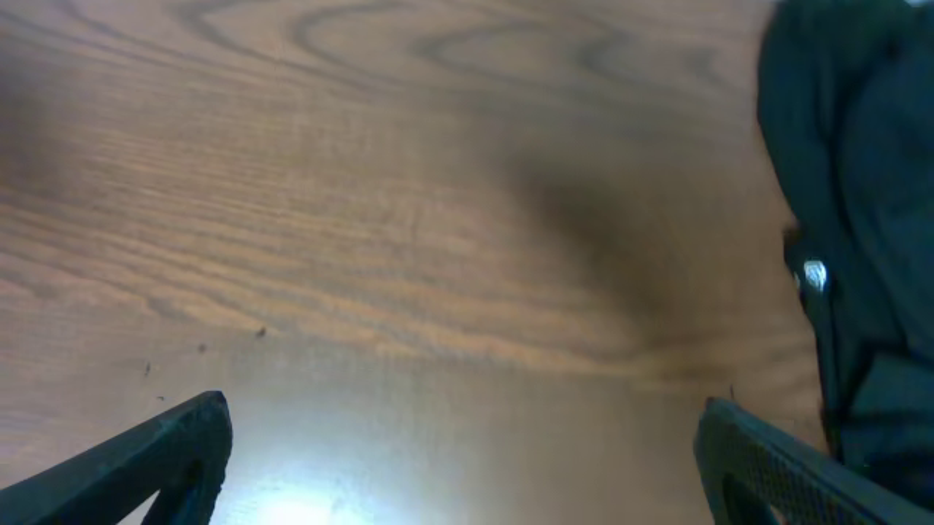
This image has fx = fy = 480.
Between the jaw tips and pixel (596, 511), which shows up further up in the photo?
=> the jaw tips
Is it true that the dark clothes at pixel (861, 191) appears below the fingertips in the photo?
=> no
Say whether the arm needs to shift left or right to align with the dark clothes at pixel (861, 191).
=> right
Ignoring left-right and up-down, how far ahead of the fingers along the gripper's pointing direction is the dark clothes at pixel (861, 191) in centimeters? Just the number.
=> 24.0
